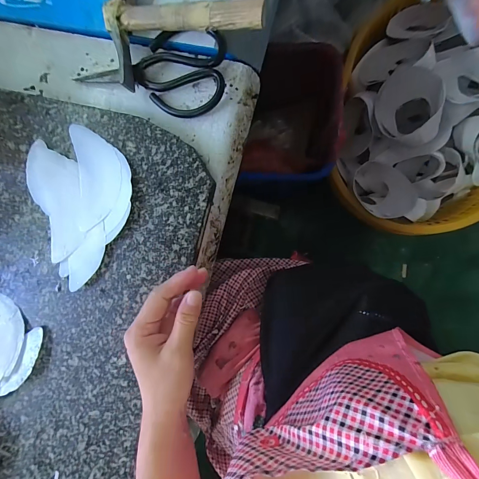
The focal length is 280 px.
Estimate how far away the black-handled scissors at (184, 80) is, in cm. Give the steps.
Edge pixels: (133, 78), (224, 79)
Actual size across the view ≈ 10.6 cm
Apparent size = √((224 − 133)² + (79 − 78)²) = 91 px
Depth = focal length × actual size ÷ apparent size = 280 × 10.6 ÷ 91 = 32.6 cm
